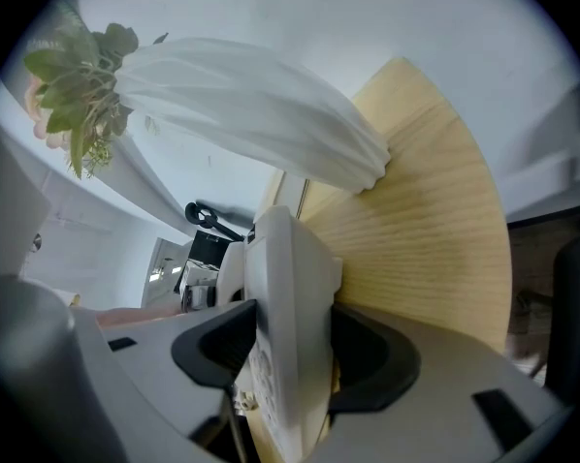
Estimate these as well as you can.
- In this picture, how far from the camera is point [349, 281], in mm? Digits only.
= 115
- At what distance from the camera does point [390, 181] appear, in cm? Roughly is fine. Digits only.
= 9
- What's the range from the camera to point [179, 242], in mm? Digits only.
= 2352
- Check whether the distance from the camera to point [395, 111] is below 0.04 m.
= No.
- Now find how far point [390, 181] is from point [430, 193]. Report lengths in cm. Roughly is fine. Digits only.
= 3
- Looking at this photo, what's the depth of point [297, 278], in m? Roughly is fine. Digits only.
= 0.07
